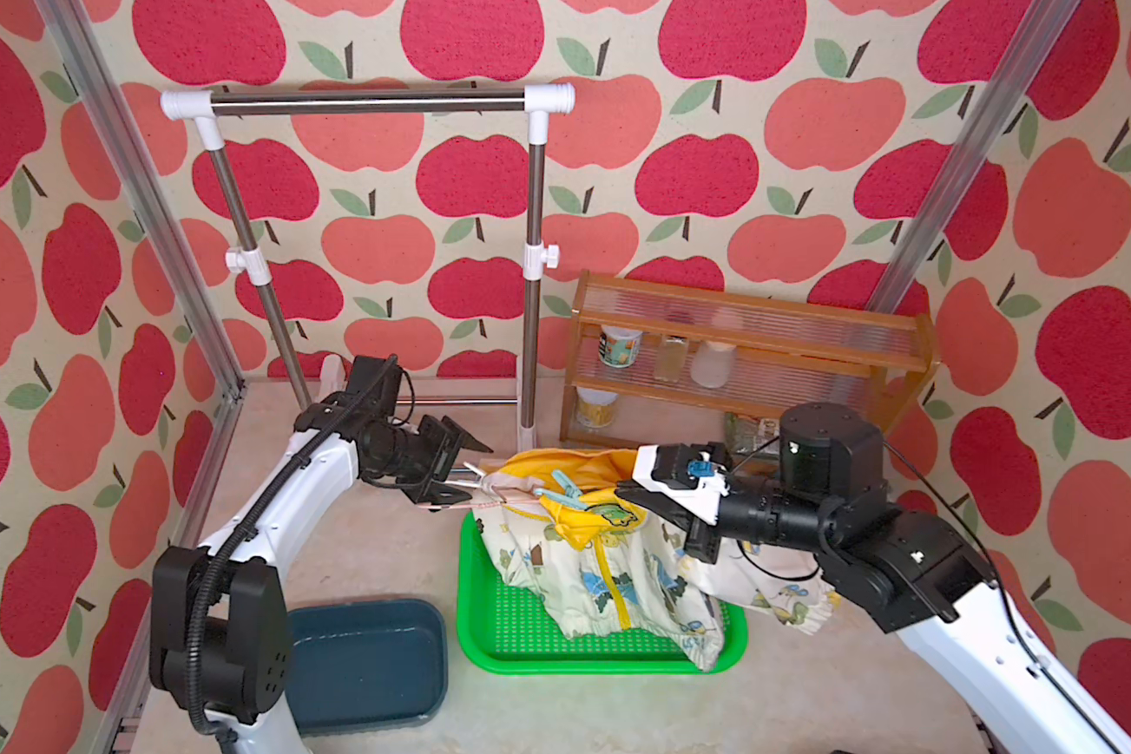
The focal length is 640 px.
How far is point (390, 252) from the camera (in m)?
1.068
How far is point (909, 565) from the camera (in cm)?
44.8
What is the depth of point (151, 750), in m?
0.817
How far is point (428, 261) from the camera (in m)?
1.072
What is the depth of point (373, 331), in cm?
118.3
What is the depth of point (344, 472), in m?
0.619
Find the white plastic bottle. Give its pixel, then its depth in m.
(713, 362), 1.008 m
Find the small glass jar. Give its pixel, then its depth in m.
(672, 347), 0.970 m
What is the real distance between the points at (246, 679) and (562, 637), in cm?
51.4
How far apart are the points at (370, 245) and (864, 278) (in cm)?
84.5
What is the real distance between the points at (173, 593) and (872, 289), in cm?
115.6
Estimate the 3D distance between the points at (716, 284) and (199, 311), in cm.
90.6
